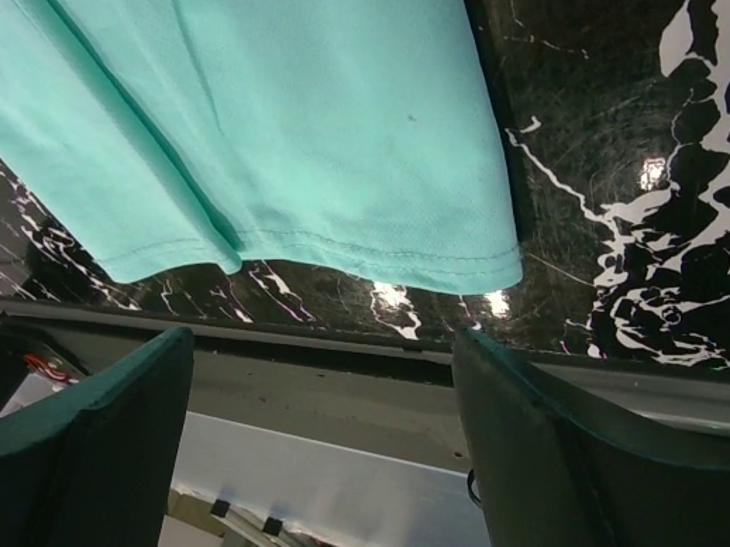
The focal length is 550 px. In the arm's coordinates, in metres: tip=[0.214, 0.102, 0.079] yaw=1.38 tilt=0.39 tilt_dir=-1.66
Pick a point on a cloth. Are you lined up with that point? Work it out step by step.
Cloth: at (226, 93)
Going straight down, the gripper lands at: (395, 177)
Gap right in the picture ≈ -0.061 m
Gap up in the picture ≈ 0.019 m
Picture right, in the arm's axes = (cos(yaw), sin(yaw)) = (cos(1.38), sin(1.38)) = (0.190, 0.982)
Picture up, in the arm's axes = (-sin(yaw), cos(yaw)) = (-0.982, 0.190)
Move = gap right * picture right + gap up * picture up = -0.061 * (0.190, 0.982) + 0.019 * (-0.982, 0.190) = (-0.030, -0.056) m
Target = tip + move = (0.214, 0.102) + (-0.030, -0.056) = (0.184, 0.046) m
Length of the move = sqrt((-0.030)^2 + (-0.056)^2) = 0.064 m
Lined up (within 0.02 m)? 0.064 >= 0.02, so no
